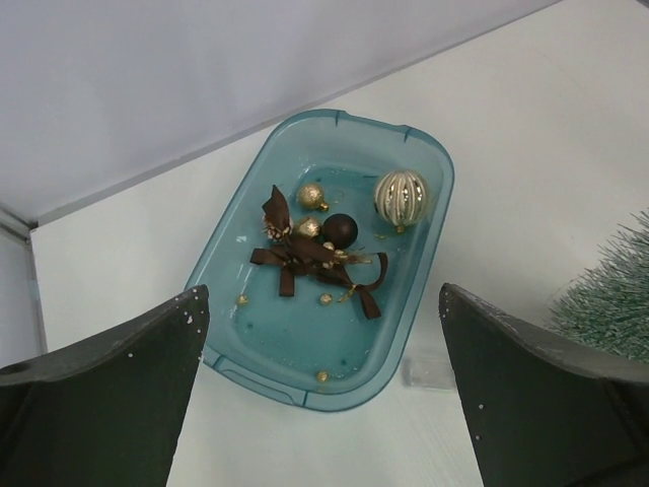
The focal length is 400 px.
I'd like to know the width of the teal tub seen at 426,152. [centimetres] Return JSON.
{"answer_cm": 25.3}
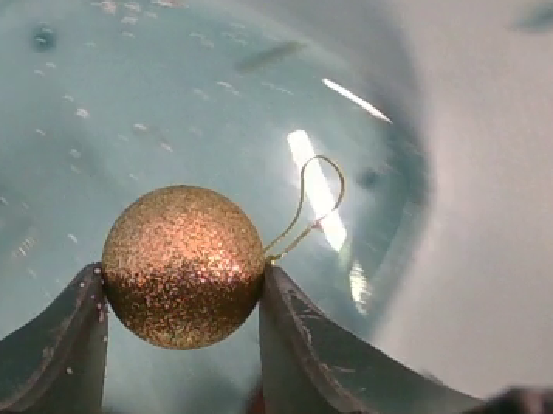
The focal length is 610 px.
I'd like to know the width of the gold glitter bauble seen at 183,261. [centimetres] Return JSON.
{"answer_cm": 3.6}
